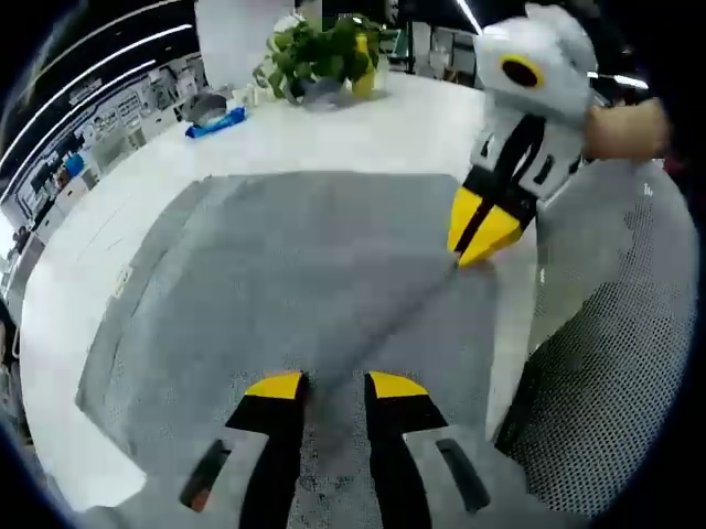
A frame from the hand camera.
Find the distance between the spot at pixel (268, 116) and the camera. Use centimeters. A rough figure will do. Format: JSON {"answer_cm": 47}
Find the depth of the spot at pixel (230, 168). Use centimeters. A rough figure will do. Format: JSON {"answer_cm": 30}
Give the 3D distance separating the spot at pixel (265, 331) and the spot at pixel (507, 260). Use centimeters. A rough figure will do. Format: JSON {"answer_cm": 21}
